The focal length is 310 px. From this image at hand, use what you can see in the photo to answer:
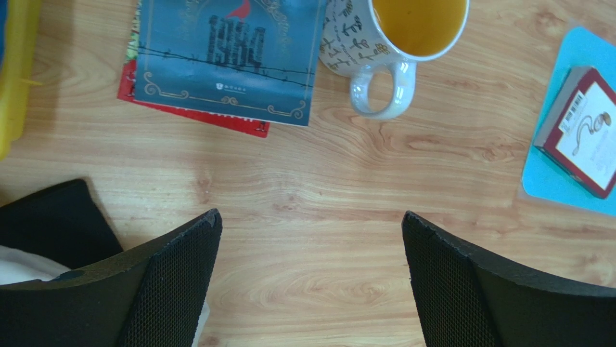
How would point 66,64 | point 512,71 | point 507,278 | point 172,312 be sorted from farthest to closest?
point 512,71
point 66,64
point 172,312
point 507,278

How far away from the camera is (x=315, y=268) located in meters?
0.368

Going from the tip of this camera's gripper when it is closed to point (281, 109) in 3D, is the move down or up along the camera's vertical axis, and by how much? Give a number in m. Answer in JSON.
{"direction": "up", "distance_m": 0.080}

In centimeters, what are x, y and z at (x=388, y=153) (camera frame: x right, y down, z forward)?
(9.1, -2.8, 37.4)

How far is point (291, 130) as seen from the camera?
32.8cm

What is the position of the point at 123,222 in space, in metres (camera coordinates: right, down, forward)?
(-0.176, 0.042, 0.288)

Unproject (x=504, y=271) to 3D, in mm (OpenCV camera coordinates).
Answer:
(49, 24, 80)

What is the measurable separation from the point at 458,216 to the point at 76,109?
0.450 m

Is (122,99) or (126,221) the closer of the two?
(122,99)

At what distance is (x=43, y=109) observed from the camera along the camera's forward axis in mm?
253

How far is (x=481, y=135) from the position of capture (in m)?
0.419

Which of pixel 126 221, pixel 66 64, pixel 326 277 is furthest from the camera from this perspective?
pixel 326 277

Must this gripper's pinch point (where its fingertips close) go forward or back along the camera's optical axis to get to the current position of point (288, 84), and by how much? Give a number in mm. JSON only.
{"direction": "forward", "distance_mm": 132}

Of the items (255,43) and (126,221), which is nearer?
(255,43)

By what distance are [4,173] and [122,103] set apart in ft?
0.348

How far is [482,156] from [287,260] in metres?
0.298

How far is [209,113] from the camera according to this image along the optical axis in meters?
0.276

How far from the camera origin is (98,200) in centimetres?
27.8

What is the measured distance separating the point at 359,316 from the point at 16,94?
402 millimetres

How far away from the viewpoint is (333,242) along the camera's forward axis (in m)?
0.369

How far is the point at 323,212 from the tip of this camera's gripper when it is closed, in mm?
211

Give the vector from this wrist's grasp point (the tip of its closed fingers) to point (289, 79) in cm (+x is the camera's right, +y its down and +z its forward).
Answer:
(-2.0, -10.6, 13.1)

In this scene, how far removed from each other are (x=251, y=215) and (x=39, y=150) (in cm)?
19.0

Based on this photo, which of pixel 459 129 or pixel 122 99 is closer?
pixel 122 99

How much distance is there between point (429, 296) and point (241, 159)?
0.790 feet

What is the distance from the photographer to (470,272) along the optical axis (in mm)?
84

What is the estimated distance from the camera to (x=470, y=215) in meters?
0.438
